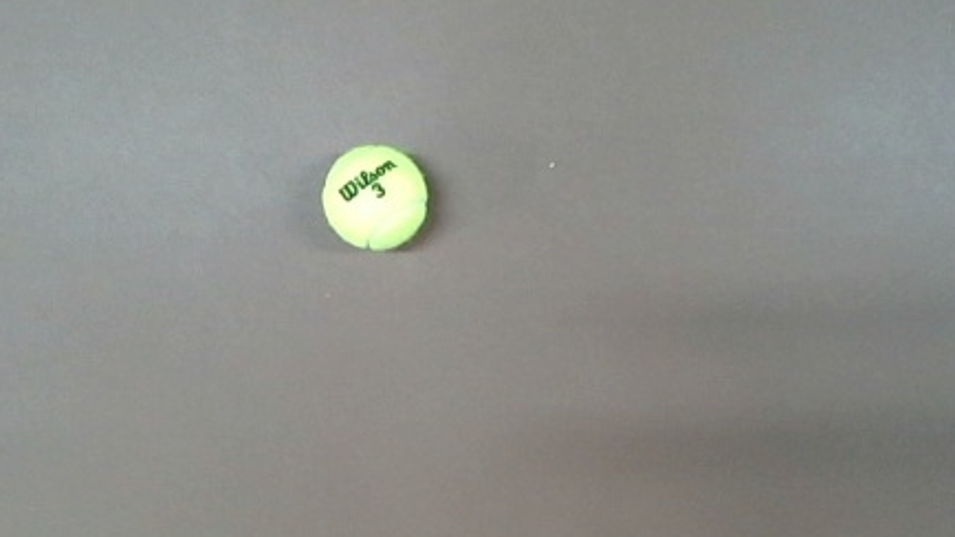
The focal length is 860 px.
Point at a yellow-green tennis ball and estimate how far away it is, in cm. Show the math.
Location: (372, 192)
Edge pixels: (322, 198), (425, 198)
Size in the image = 425 − 322 = 103 px
Physical size ≈ 6.7 cm
Distance from the camera = focal length × physical size ÷ size in the image = 860 × 6.7 ÷ 103 = 55.9 cm
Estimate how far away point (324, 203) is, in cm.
60.4
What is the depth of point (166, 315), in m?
0.62
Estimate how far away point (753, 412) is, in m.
0.63
